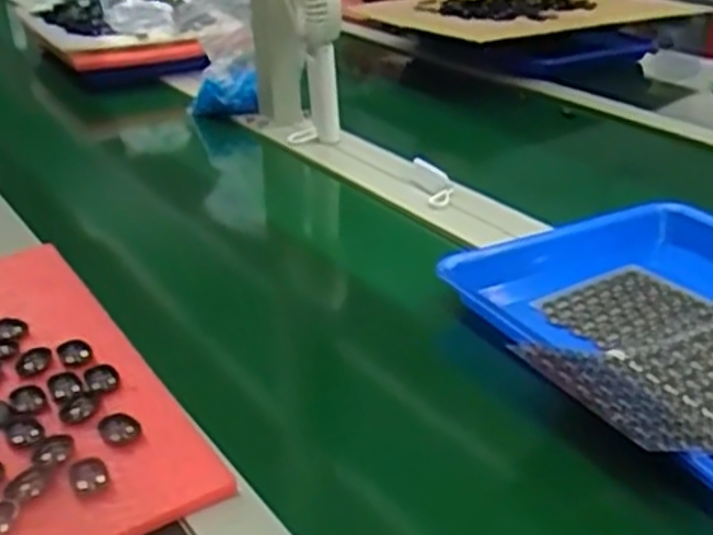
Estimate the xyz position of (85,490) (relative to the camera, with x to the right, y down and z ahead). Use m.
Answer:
(-0.144, 0.119, 0.462)

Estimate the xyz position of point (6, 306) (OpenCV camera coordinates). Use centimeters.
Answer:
(-25.9, 2.9, 65.4)

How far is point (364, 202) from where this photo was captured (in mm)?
965

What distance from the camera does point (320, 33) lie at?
0.934 m

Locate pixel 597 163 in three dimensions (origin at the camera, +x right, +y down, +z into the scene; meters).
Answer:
(0.305, -0.131, 1.117)

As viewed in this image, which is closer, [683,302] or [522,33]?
[683,302]

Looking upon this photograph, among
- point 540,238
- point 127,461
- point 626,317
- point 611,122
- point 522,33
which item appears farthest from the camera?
point 522,33

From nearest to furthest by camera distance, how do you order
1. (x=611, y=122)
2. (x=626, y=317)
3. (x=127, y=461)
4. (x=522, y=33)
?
1. (x=127, y=461)
2. (x=626, y=317)
3. (x=611, y=122)
4. (x=522, y=33)

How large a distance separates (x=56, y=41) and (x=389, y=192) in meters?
0.714

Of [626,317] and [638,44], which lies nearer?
[626,317]

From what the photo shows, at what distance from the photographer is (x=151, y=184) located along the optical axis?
1.358 m

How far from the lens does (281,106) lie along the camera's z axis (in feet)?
3.665

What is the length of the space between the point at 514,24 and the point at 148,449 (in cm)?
92.2

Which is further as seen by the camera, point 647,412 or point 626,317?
point 626,317

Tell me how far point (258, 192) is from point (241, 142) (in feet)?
0.214

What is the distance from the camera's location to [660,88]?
135.0 centimetres

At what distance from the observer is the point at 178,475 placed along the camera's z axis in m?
0.464

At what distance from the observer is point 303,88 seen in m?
1.059

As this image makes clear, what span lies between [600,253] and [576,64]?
61.8 centimetres

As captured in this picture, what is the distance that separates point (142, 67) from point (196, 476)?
0.903m

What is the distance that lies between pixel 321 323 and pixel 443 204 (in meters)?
0.404

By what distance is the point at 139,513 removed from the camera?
0.442m

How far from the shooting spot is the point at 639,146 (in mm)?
1098
